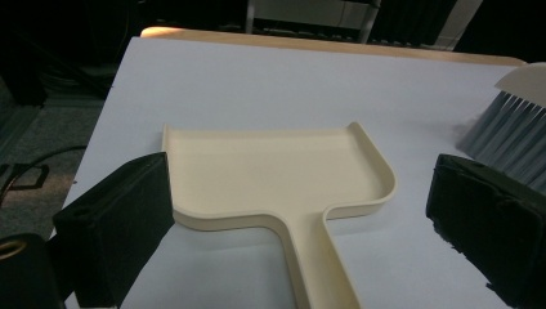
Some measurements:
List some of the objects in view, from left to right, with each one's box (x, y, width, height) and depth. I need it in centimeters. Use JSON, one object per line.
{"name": "beige plastic dustpan", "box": [164, 122, 231, 187], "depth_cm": 21.6}
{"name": "gray bristle brush", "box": [457, 63, 89, 131], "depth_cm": 24.8}

